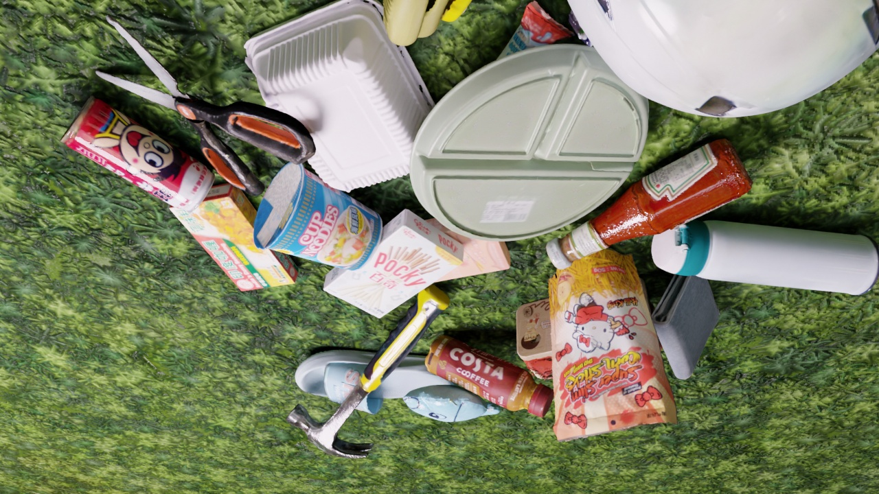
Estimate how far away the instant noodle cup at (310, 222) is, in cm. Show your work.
Edge pixels: (263, 194), (367, 260)
Real size across the view ≈ 12.9 cm
Apparent size = √((367 − 263)² + (260 − 194)²) = 123 px
Focal length ≈ 630 px
Distance from the camera = focal length × real size ÷ apparent size = 630 × 12.9 ÷ 123 = 66.1 cm
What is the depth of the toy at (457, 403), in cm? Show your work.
Edge pixels: (407, 406), (497, 406)
Real size across the view ≈ 12.9 cm
Apparent size = 497 − 407 = 90 px
Distance from the camera = focal length × real size ÷ apparent size = 630 × 12.9 ÷ 90 = 90.3 cm
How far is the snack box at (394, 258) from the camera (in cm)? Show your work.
Edge pixels: (351, 304), (440, 230)
Real size across the view ≈ 13.2 cm
Apparent size = √((440 − 351)² + (304 − 230)²) = 116 px
Distance from the camera = focal length × real size ÷ apparent size = 630 × 13.2 ÷ 116 = 71.7 cm
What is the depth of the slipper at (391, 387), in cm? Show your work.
Edge pixels: (296, 369), (451, 383)
Real size across the view ≈ 23.4 cm
Apparent size = √((451 − 296)² + (383 − 369)²) = 156 px
Distance from the camera = focal length × real size ÷ apparent size = 630 × 23.4 ÷ 156 = 94.5 cm
